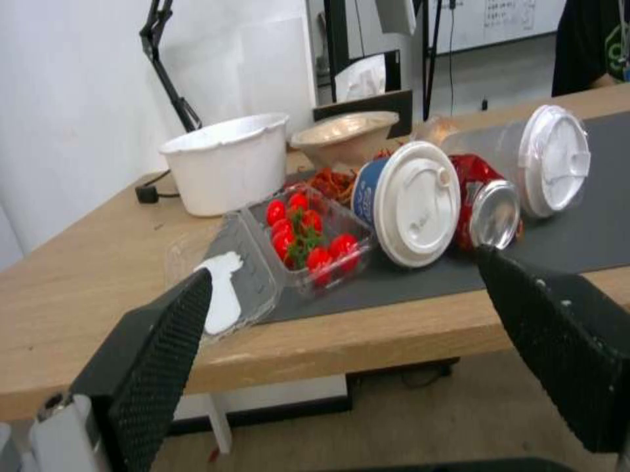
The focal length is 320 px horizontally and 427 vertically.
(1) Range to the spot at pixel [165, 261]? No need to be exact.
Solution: Approximately 41 cm.
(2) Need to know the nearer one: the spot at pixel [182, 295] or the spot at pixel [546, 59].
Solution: That would be the spot at pixel [182, 295].
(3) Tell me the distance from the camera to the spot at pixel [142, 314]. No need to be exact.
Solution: About 9 cm from the camera.
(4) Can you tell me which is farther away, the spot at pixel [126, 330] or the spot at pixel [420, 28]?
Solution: The spot at pixel [420, 28] is deeper.
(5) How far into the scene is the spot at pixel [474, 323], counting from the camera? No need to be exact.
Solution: 24 cm from the camera.
